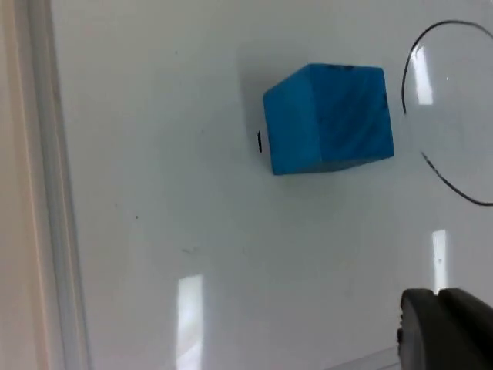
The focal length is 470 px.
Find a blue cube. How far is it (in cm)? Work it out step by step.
Position in the image: (327, 117)
Endpoints: (267, 124), (387, 108)
Size in the image = √((387 - 267)² + (124 - 108)²) = 121 px
Real size ≈ 6.8 cm
Depth = focal length · real size / size in the image = 470 · 6.8 / 121 = 26.4 cm
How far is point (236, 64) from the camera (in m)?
0.282
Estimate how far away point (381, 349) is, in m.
0.296
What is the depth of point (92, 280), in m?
0.228
